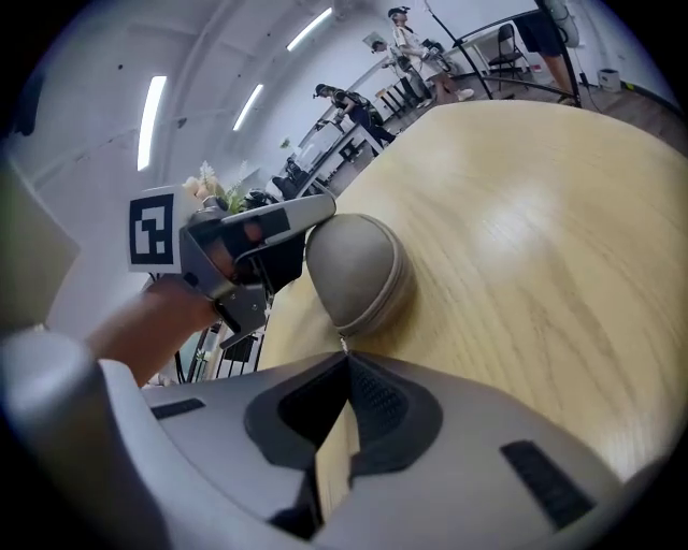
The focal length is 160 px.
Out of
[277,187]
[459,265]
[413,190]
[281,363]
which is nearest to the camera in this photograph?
[459,265]

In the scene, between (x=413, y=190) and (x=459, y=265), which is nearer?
(x=459, y=265)

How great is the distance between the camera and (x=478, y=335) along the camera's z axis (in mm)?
71

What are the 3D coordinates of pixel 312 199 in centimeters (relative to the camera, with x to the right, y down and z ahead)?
(-3.2, -6.7, 13.9)

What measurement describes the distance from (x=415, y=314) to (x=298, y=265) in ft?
0.47

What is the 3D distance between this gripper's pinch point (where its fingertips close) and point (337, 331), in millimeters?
60

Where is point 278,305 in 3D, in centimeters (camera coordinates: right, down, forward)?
(-16.1, 7.8, 36.1)

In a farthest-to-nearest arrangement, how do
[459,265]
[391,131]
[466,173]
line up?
[391,131]
[466,173]
[459,265]

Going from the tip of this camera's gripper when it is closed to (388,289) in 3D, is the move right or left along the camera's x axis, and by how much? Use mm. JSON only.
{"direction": "right", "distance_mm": 34}

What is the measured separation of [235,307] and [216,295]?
25 millimetres

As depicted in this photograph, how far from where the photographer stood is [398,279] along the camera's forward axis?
106 mm

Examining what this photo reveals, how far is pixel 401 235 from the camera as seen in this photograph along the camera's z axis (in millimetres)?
158

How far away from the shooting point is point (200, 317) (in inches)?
4.59

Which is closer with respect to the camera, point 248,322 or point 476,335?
point 476,335

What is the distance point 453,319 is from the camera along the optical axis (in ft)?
0.28

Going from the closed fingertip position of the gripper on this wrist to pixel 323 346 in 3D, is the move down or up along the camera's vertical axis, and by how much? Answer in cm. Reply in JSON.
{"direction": "down", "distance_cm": 3.0}

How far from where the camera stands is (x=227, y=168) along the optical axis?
3.65 meters

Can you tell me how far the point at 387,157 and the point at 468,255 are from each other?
307 mm

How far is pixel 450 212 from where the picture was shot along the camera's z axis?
0.12 meters

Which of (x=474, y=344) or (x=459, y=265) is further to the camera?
(x=459, y=265)

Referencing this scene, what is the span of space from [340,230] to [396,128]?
171.55 inches

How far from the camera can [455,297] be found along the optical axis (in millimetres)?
91

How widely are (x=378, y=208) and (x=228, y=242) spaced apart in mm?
188

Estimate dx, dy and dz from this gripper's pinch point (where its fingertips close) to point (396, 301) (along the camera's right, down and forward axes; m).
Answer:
(0.041, -0.033, 0.003)

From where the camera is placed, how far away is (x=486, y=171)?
0.10m

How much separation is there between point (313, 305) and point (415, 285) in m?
0.16

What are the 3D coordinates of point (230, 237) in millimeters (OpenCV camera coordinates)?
(-96, -28, 115)
